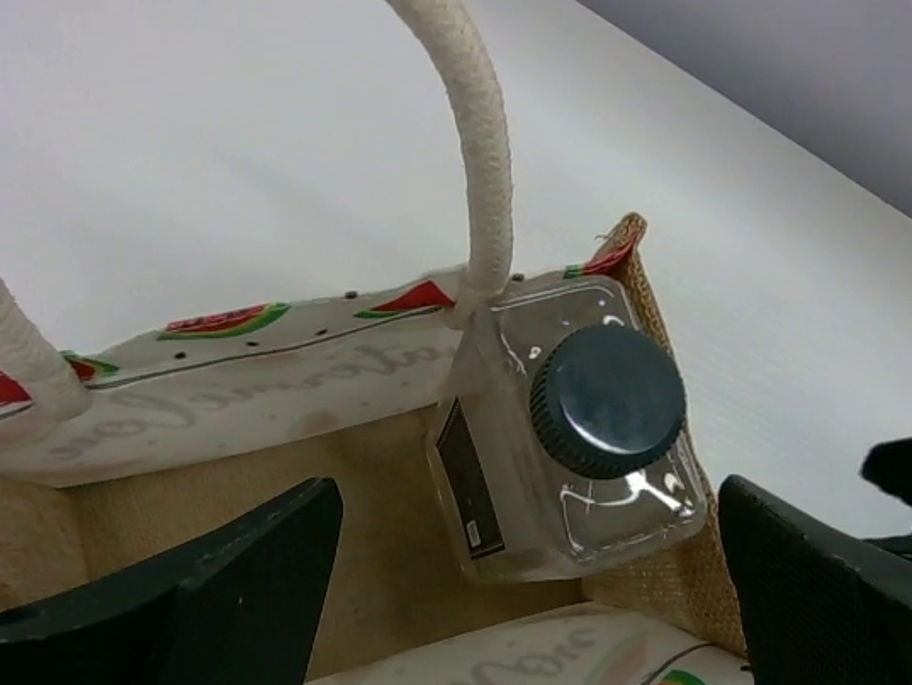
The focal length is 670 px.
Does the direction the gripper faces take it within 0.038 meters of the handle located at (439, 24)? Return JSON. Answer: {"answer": false}
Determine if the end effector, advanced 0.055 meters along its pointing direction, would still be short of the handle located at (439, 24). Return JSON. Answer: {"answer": false}
